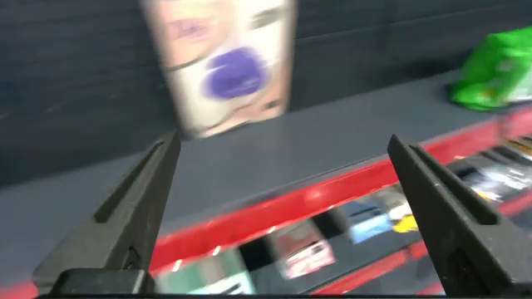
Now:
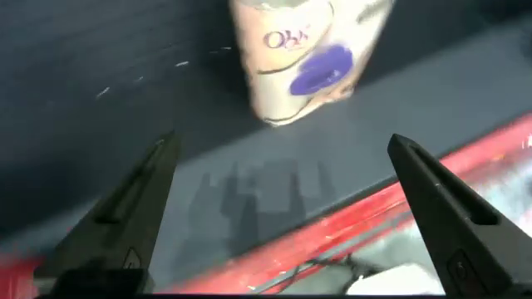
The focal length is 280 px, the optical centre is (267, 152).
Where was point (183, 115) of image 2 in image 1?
[128, 121]
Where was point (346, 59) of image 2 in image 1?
[257, 65]
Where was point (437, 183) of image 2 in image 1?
on the gripper
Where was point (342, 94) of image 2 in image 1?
[266, 111]
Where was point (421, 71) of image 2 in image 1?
[341, 104]
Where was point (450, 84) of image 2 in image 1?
[364, 113]
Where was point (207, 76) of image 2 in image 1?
[160, 96]
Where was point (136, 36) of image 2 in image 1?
[104, 56]
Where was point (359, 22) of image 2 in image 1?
[253, 28]
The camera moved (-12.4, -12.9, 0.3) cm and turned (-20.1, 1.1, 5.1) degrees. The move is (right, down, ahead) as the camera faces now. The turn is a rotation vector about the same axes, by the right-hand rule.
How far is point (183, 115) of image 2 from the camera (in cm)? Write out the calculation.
Match in image 1: (128, 121)
Lens distortion: small
Corrected for the turn = (128, 121) rotated by (20.1, -1.1, -5.1) degrees = (100, 27)
Disparity in y = 27 - 115 = -88 px
Pixels from centre = 27 - 152 = -125 px
Depth = (focal length × move down - pixels from centre × move ahead) / disparity = (280 × (-12.9) - (-125) × 0.3) / (-88) = (-3612 - (-37.5)) / (-88) = -3574.5 / (-88) = 40.6 cm
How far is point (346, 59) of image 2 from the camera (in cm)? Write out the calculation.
Match in image 1: (257, 65)
Lens distortion: small
Corrected for the turn = (257, 65) rotated by (20.1, -1.1, -5.1) degrees = (235, -60)
Disparity in y = -60 - 59 = -119 px
Pixels from centre = -60 - 152 = -212 px
Depth = (focal length × move down - pixels from centre × move ahead) / disparity = (280 × (-12.9) - (-212) × 0.3) / (-119) = (-3612 - (-63.6)) / (-119) = -3548.4 / (-119) = 29.8 cm
